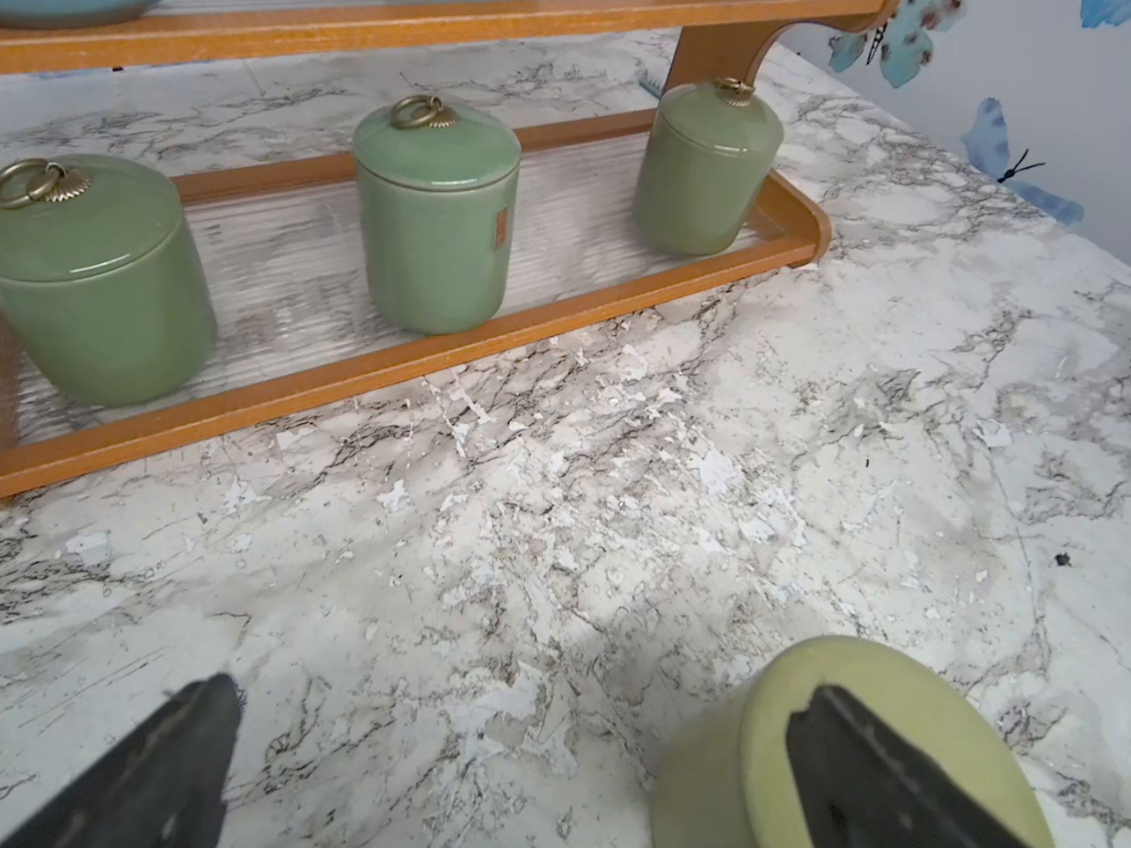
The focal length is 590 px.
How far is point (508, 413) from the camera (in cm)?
31.6
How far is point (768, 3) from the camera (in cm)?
29.7
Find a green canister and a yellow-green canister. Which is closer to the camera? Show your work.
Green canister: pixel (714, 142), depth ≈ 33.5 cm
Yellow-green canister: pixel (75, 237), depth ≈ 21.7 cm
Comparison: 21.7 < 33.5
Closer to the camera: yellow-green canister
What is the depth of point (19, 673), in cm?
21.6
